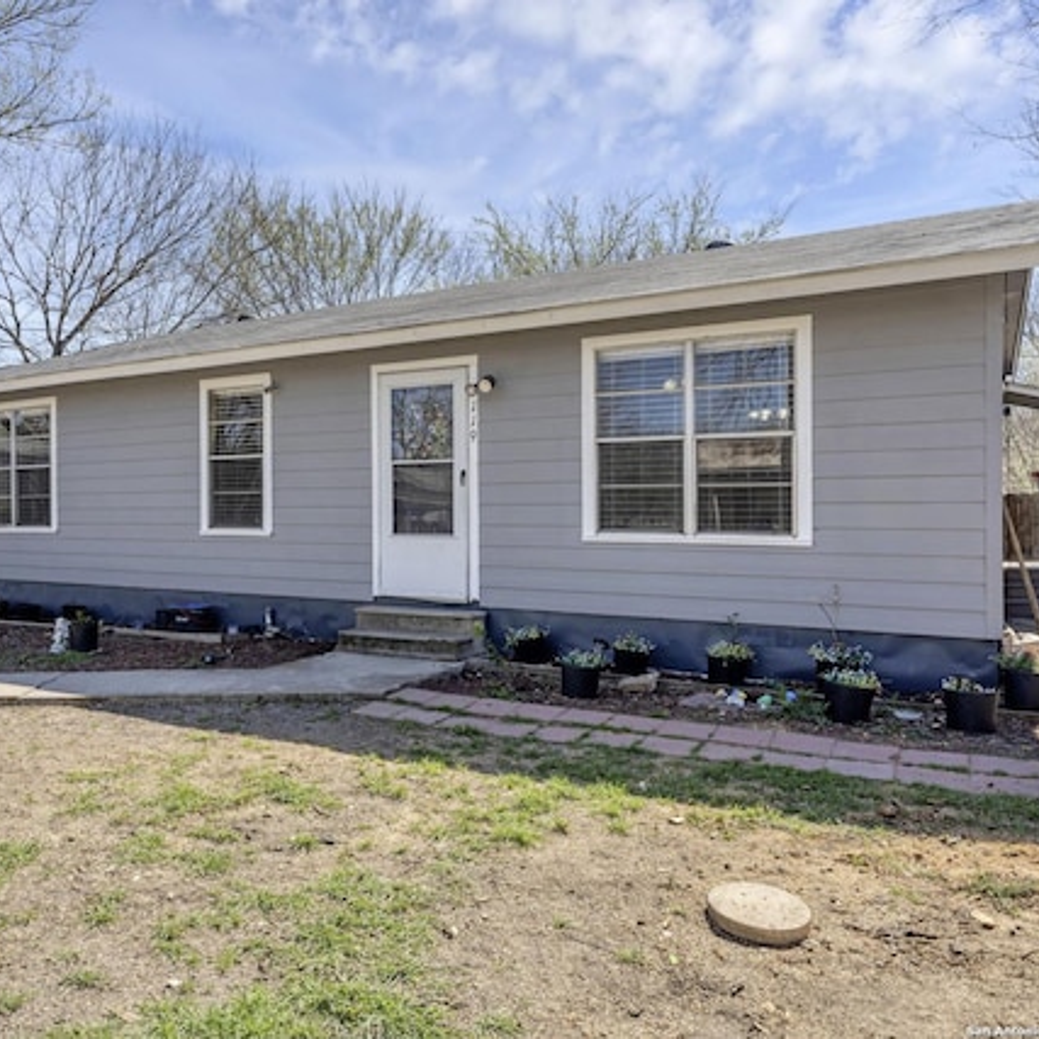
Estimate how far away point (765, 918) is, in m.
2.598
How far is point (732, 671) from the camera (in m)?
5.797
